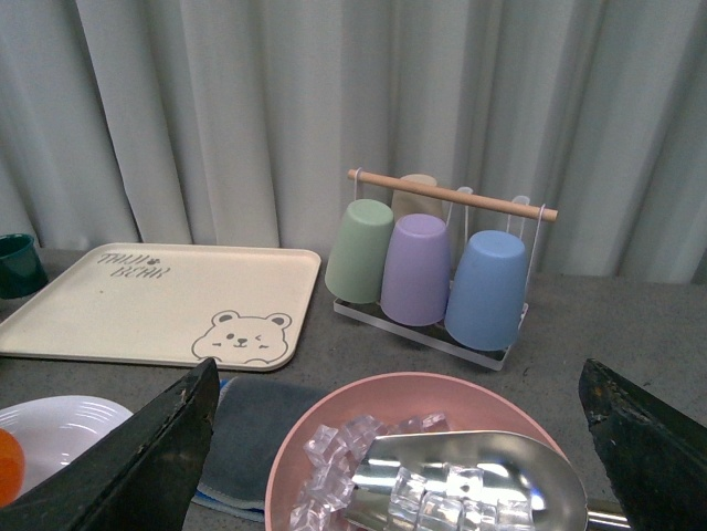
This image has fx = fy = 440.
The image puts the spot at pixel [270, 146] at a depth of 25.7 in.
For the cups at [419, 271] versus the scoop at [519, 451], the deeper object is the cups.
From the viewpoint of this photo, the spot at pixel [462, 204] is 19.9 in away.
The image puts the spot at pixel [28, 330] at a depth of 22.3 in.
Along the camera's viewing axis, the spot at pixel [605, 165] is 24.3 in out.
